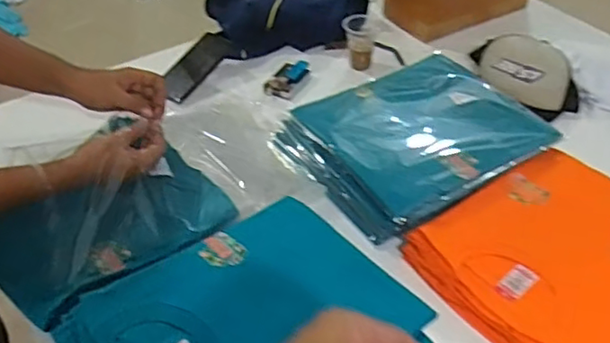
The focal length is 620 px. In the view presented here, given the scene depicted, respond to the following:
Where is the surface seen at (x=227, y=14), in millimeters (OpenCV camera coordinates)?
(-157, -316, 1255)

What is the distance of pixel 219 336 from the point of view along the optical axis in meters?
0.715

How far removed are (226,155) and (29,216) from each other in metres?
0.335

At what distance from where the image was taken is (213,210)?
88.8 cm

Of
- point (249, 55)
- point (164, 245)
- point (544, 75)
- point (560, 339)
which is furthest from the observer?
point (249, 55)

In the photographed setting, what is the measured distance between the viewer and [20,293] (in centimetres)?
78.0

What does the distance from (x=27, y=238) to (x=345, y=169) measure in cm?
44.4

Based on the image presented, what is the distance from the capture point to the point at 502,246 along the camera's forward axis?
841mm

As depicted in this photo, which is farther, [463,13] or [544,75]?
[463,13]

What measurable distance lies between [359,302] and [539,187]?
1.206 ft

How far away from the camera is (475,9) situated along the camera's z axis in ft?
4.295

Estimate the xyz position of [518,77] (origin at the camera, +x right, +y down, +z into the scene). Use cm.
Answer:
(37.8, -16.6, 109.5)

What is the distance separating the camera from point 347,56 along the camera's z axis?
4.111 feet

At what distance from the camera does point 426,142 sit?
3.083 ft

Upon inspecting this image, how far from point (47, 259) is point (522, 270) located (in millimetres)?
614

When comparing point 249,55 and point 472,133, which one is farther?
point 249,55

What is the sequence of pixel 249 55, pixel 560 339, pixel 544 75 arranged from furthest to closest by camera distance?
pixel 249 55, pixel 544 75, pixel 560 339

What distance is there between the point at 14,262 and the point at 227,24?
651 mm

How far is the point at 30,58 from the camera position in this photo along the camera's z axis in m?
0.891

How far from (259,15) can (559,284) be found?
774 mm

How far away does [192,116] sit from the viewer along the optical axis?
1.092 metres

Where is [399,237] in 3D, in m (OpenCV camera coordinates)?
(0.133, 0.092, 0.869)

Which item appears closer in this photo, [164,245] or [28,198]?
[28,198]
